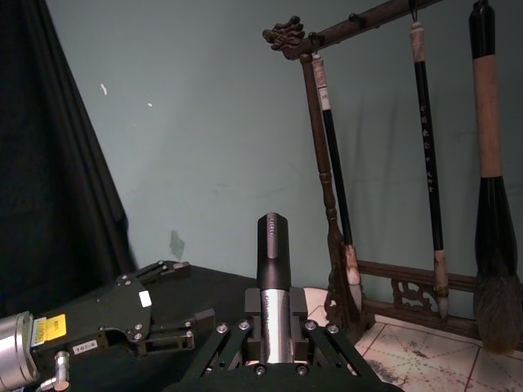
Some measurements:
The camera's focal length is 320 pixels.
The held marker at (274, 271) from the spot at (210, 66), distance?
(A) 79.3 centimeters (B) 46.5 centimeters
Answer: (B) 46.5 centimeters
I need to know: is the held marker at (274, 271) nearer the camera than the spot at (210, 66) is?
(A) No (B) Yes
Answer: (B) Yes
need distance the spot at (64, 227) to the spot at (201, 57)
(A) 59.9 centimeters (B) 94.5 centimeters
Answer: (A) 59.9 centimeters
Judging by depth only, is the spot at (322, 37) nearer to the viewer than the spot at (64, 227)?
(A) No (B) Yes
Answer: (B) Yes
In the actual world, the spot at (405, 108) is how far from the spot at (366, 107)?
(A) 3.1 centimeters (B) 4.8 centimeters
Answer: (B) 4.8 centimeters
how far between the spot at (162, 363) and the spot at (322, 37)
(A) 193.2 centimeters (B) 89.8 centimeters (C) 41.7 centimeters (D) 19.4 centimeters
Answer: (C) 41.7 centimeters
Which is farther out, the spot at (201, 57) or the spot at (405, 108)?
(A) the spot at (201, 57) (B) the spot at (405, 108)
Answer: (A) the spot at (201, 57)
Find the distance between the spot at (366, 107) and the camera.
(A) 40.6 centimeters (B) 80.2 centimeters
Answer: (A) 40.6 centimeters
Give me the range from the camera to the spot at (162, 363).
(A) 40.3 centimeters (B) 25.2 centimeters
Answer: (A) 40.3 centimeters
